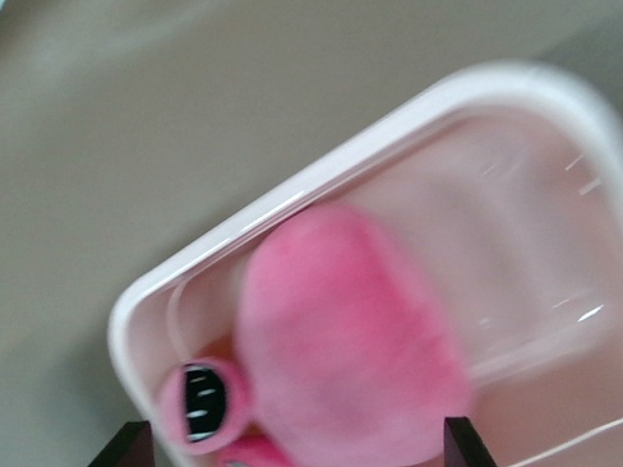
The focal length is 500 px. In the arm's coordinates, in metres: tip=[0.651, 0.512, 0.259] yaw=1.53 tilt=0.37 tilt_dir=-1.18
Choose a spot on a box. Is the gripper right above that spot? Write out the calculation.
Box: pixel (506, 175)
Going straight down, the gripper lands at: (394, 285)
Error right in the picture ≈ 0.059 m
Error up in the picture ≈ 0.055 m
Picture right, in the arm's axes = (cos(yaw), sin(yaw)) = (cos(1.53), sin(1.53)) = (0.041, 0.999)
Picture up, in the arm's axes = (-sin(yaw), cos(yaw)) = (-0.999, 0.041)
Move = error right · picture right + error up · picture up = 0.059 · (0.041, 0.999) + 0.055 · (-0.999, 0.041) = (-0.053, 0.061) m
Target = tip + move = (0.651, 0.512) + (-0.053, 0.061) = (0.598, 0.573) m
Distance to move = √((-0.053)² + 0.061²) = 0.081 m
Lined up (within 0.02 m)? 0.081 ≥ 0.02, so no
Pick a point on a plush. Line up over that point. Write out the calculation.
Plush: pixel (347, 370)
Going straight down, the gripper lands at: (394, 285)
Error right in the picture ≈ -0.023 m
Error up in the picture ≈ -0.050 m
Picture right, in the arm's axes = (cos(yaw), sin(yaw)) = (cos(1.53), sin(1.53)) = (0.041, 0.999)
Picture up, in the arm's axes = (-sin(yaw), cos(yaw)) = (-0.999, 0.041)
Move = error right · picture right + error up · picture up = -0.023 · (0.041, 0.999) + (-0.050) · (-0.999, 0.041) = (0.049, -0.025) m
Target = tip + move = (0.651, 0.512) + (0.049, -0.025) = (0.700, 0.487) m
Distance to move = √(0.049² + (-0.025)²) = 0.055 m
Lined up before the move (within 0.02 m)? 0.055 ≥ 0.02, so no
